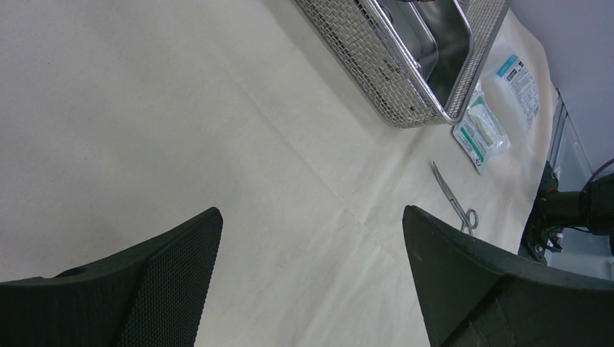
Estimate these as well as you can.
- Determine whether pixel column 151, row 223 or pixel column 339, row 192 is closer to the camera.
- pixel column 151, row 223
- Find how much deeper pixel column 410, row 58 is than pixel column 8, row 108 in this image. Round it. Spell it out.
- ten centimetres
- Estimate how far from the lens pixel column 148, row 195 is. Round it. Spell it out.
- twenty centimetres
- Tell me the distance from the viewpoint to pixel column 501, row 184. Round it. Spell it out.
- forty-nine centimetres
